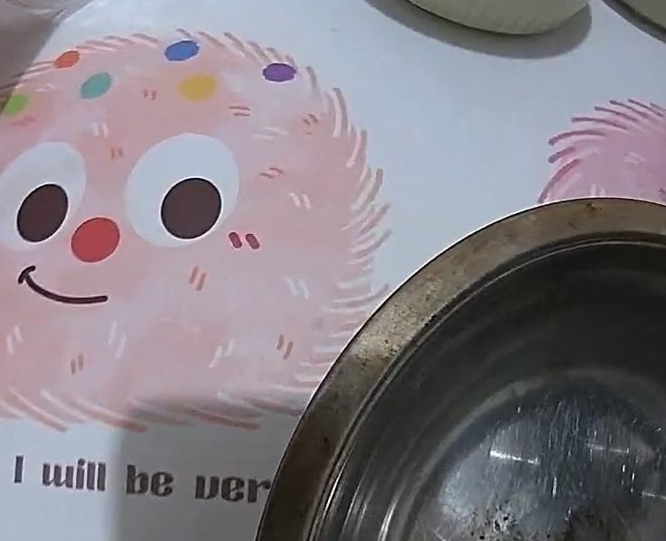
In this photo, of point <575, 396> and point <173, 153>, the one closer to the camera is point <575, 396>.
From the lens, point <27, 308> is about 15.7 centimetres away.
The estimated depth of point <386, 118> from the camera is 19.1 centimetres.
